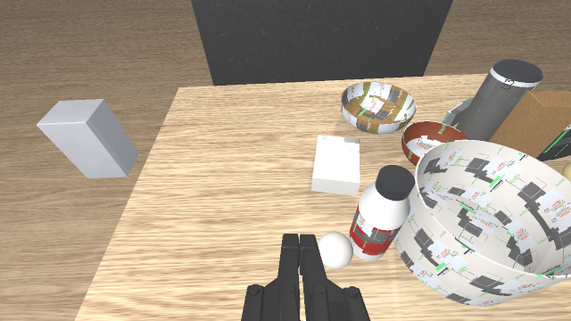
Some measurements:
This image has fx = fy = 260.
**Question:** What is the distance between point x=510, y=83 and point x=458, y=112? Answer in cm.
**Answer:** 11

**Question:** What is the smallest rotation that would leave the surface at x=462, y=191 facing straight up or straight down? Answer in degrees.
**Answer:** 87

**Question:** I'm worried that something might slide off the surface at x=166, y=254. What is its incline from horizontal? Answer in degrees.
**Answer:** 0

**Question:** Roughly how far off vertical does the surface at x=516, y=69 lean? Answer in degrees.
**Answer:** 89

